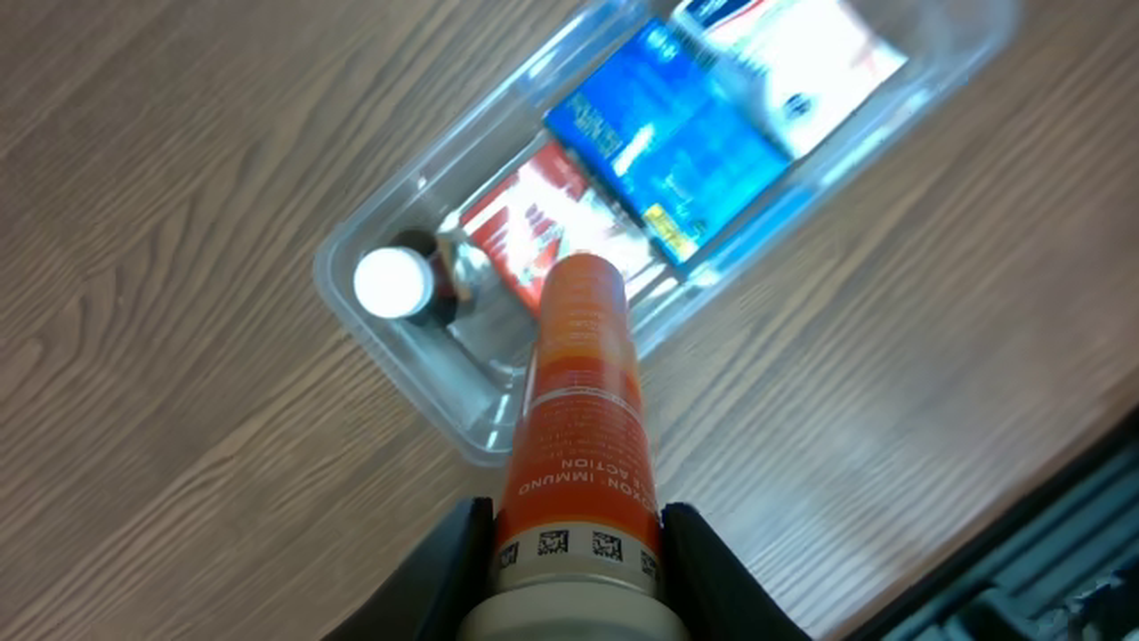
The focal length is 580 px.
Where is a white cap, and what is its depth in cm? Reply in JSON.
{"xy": [394, 282], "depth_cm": 24.1}
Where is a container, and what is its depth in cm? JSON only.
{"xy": [456, 364], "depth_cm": 35.6}
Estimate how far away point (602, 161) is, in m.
0.316
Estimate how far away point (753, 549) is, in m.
0.377
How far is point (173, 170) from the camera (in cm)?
34.7
